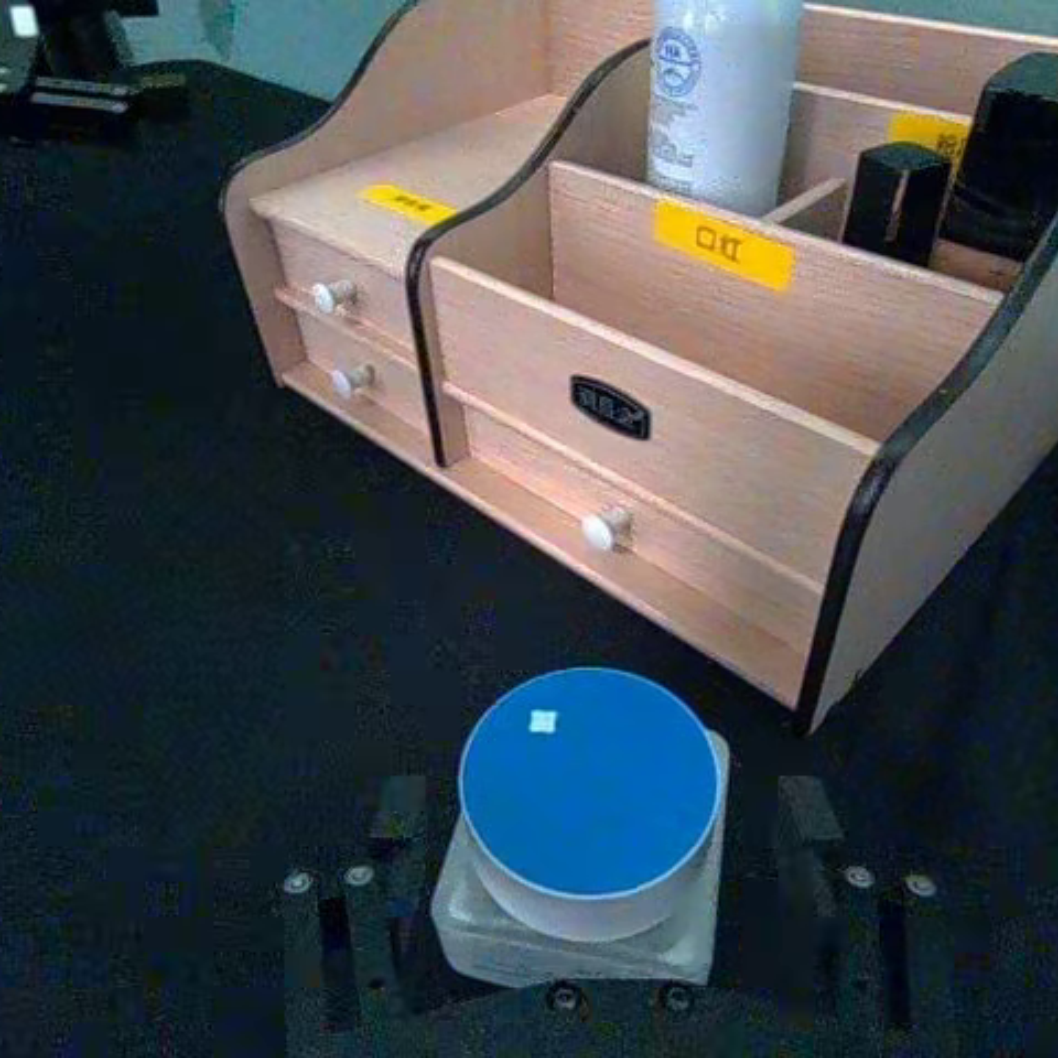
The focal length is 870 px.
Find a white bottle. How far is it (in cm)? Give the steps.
Position in the image: (726, 54)
Edges: (653, 103), (789, 108)
Size in pixels = √((789 − 653)² + (108 − 103)²) = 136 px
Actual size ≈ 4.2 cm
Depth = focal length × actual size / size in pixels = 870 × 4.2 / 136 = 26.9 cm
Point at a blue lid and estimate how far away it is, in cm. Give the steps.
Position in the image: (589, 772)
Edges: (461, 801), (716, 765)
Size in pixels = √((716 − 461)² + (801 − 765)²) = 258 px
Actual size ≈ 5.1 cm
Depth = focal length × actual size / size in pixels = 870 × 5.1 / 258 = 17.2 cm
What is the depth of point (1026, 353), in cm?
22.9
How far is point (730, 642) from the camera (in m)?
0.263
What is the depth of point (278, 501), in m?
0.332
